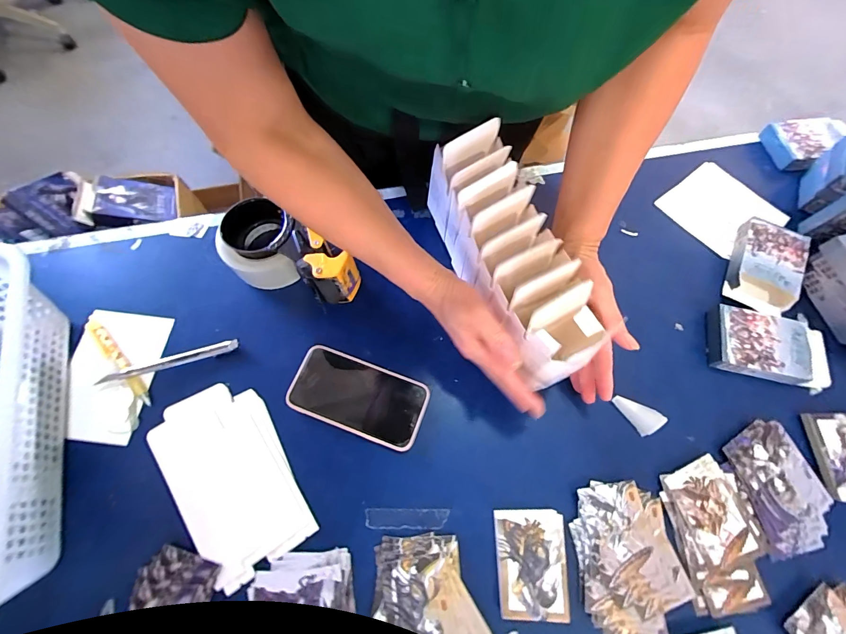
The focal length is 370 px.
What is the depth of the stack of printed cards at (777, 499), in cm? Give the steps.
Edges: (752, 421), (812, 552)
True span ≈ 15.4 cm
Span in the image = √((812 − 752)² + (552 − 421)²) = 144 px
Distance = focal length × true span ÷ span in the image = 370 × 15.4 ÷ 144 = 39.6 cm
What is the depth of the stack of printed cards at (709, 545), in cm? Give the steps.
Edges: (696, 459), (744, 614)
True span ≈ 16.6 cm
Span in the image = √((744 − 696)² + (614 − 459)²) = 162 px
Distance = focal length × true span ÷ span in the image = 370 × 16.6 ÷ 162 = 37.9 cm
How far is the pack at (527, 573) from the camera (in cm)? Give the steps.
Edges: (527, 509), (535, 621)
True span ≈ 11.2 cm
Span in the image = √((535 − 527)² + (621 − 509)²) = 112 px
Distance = focal length × true span ÷ span in the image = 370 × 11.2 ÷ 112 = 37.0 cm
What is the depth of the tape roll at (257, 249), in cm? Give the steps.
Edges: (257, 197), (257, 289)
True span ≈ 11.3 cm
Span in the image = 289 − 197 = 92 px
Distance = focal length × true span ÷ span in the image = 370 × 11.3 ÷ 92 = 45.4 cm
